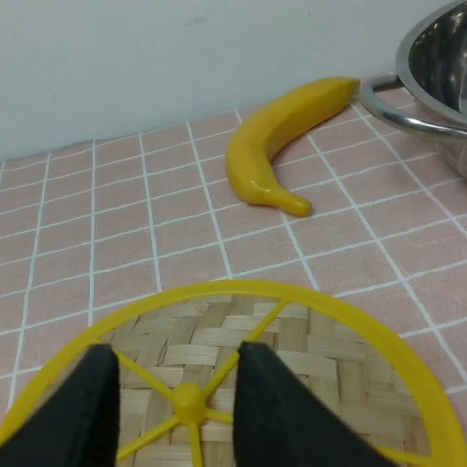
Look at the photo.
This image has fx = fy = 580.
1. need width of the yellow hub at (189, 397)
~1.4 cm
